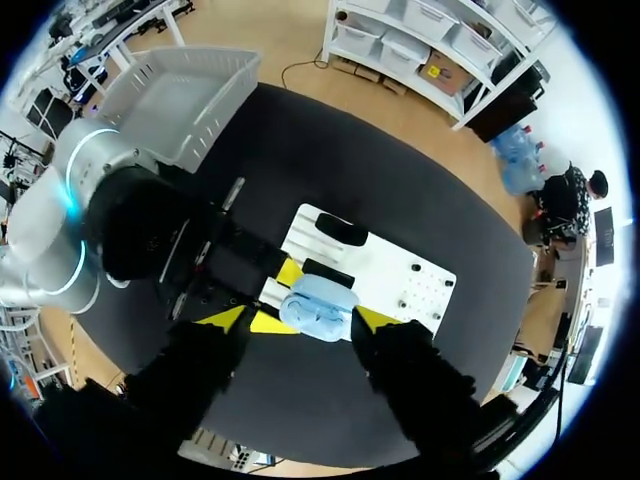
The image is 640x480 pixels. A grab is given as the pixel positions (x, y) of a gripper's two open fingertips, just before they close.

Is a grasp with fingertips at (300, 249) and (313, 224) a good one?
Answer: No

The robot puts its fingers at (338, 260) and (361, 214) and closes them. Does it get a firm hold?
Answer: Yes

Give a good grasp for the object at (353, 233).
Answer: [[331, 248], [344, 216]]

